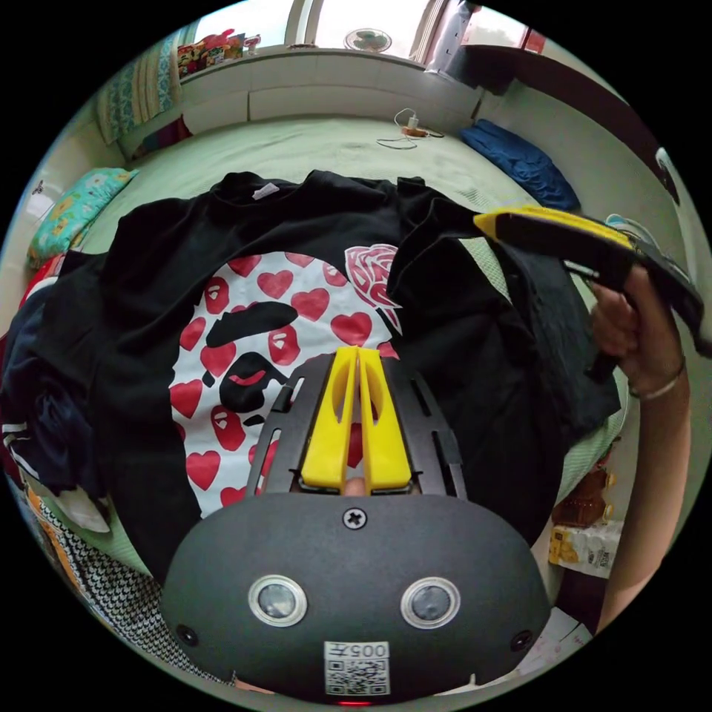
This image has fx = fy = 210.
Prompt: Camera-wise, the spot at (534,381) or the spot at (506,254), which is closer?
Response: The spot at (534,381)

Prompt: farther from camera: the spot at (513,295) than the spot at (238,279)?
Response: Yep

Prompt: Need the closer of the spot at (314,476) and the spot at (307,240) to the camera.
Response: The spot at (314,476)

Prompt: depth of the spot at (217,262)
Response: 19.7 cm

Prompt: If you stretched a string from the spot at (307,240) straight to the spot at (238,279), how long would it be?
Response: 9.3 cm

